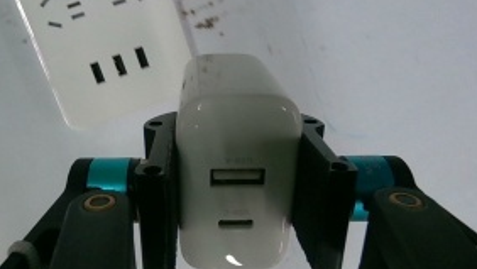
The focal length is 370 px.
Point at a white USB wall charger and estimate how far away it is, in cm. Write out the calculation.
Position in the image: (237, 151)
Edges: (180, 162), (295, 162)
Span in the image = 295 - 180 = 115 px
Real span ≈ 3.1 cm
Depth = focal length * real span / span in the image = 370 * 3.1 / 115 = 10.0 cm
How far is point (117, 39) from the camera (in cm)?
21.6
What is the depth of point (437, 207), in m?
0.073
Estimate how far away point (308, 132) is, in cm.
10.2
